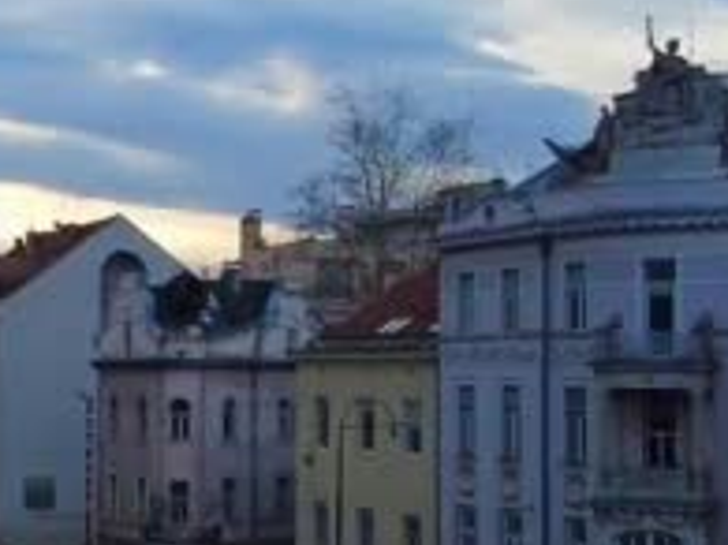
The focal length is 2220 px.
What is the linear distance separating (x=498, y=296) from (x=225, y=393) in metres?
21.8

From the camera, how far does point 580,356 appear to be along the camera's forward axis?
3739 cm

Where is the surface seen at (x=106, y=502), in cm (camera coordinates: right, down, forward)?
(-741, 664, 6385)

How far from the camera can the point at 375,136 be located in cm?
7919

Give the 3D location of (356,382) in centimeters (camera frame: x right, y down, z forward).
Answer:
(-16, 227, 4600)

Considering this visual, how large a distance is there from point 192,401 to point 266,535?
4.20 meters

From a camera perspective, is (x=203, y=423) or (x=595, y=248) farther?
(x=203, y=423)

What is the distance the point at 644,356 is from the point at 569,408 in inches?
85.0

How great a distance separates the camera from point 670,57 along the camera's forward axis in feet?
120

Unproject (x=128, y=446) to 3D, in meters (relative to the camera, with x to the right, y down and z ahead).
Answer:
(-6.57, 4.87, 62.04)

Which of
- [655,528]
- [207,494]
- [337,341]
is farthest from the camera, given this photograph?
[207,494]

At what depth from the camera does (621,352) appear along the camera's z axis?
36.4 meters

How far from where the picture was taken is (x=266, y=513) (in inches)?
2403

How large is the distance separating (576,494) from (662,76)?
22.9ft

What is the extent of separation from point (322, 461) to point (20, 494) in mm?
24284

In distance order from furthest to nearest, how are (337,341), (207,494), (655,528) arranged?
(207,494) → (337,341) → (655,528)

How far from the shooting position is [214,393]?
60381 mm

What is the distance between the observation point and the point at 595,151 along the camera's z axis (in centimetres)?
3859

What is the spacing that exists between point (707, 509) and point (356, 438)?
39.1ft

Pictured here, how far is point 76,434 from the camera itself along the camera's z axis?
70.3 metres

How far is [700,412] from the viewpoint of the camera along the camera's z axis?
1411 inches

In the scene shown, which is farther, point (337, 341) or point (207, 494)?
point (207, 494)

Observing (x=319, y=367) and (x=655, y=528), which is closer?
(x=655, y=528)
